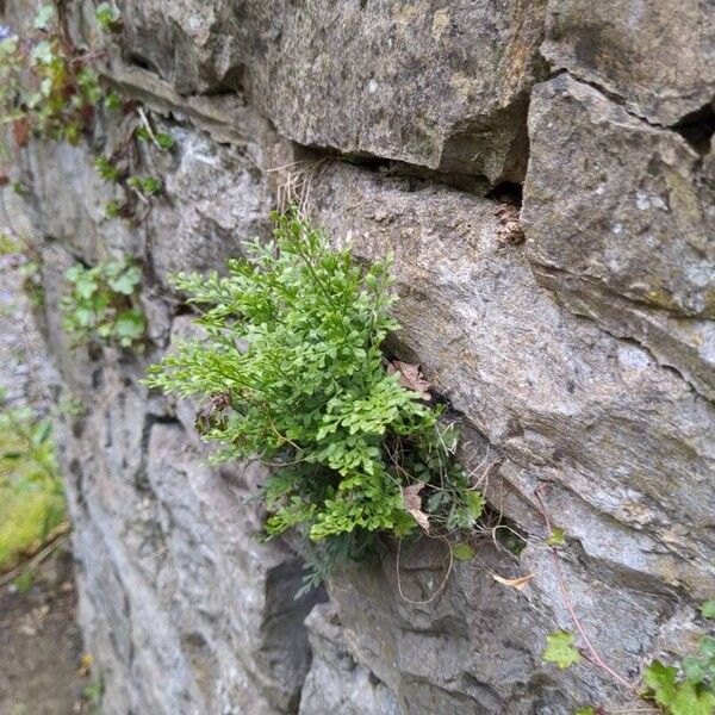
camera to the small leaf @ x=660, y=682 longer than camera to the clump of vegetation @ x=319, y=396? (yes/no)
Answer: no
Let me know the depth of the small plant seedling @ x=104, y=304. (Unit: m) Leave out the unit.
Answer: 0.839
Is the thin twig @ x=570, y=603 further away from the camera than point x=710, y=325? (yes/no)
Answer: yes
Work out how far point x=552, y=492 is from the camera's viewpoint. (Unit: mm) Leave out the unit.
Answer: 458
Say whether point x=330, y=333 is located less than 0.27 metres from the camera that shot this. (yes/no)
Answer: no
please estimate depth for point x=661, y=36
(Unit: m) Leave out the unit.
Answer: 0.379
